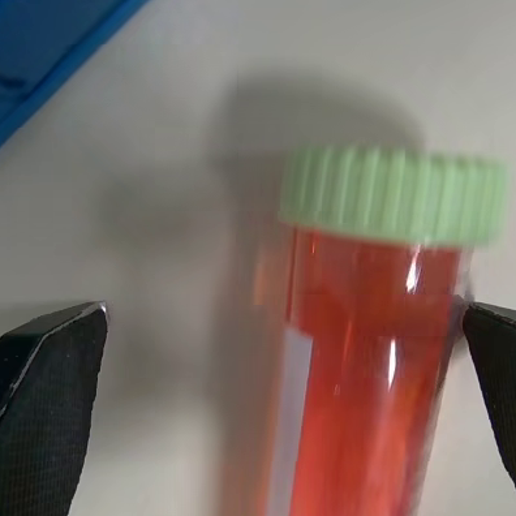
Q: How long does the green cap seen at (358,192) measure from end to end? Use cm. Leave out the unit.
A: 4.0
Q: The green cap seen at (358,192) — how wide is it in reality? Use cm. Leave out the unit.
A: 1.3
